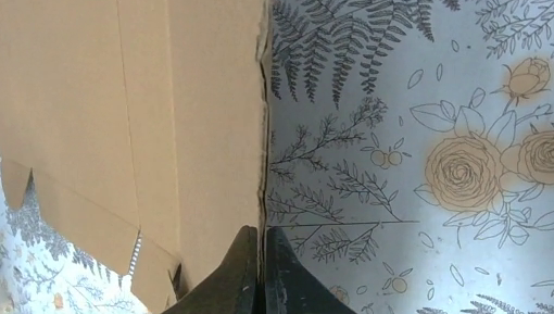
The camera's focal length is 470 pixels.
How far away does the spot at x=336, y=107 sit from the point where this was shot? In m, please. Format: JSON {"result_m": 0.29}
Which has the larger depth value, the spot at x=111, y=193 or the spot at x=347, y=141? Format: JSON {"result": "spot at x=111, y=193"}
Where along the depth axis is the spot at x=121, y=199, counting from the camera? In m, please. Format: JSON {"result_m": 0.40}
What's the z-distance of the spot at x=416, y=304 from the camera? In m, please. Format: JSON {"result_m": 0.27}
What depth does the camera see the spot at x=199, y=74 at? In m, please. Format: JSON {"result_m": 0.28}
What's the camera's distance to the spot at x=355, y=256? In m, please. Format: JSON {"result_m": 0.29}
